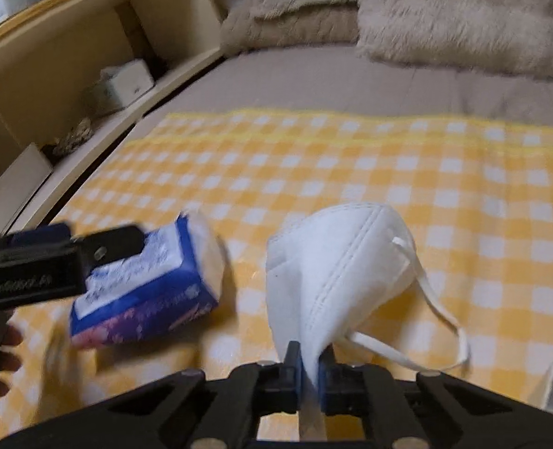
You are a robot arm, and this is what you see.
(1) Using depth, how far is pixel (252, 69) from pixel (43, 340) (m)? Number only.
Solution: 0.571
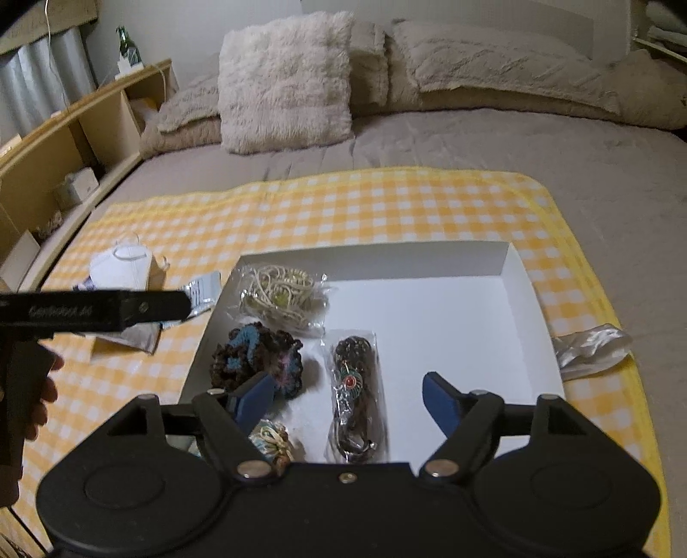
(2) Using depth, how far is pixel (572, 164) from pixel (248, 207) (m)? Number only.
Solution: 0.645
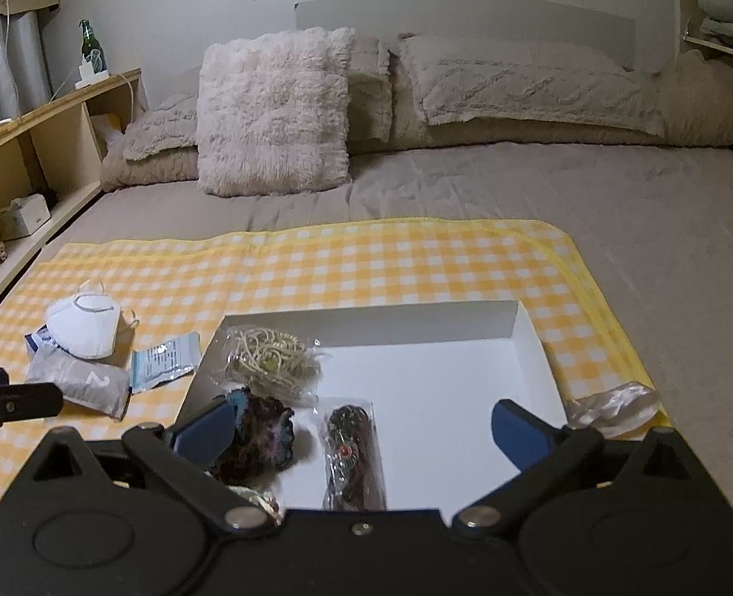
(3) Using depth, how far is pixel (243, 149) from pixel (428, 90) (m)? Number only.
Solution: 0.443
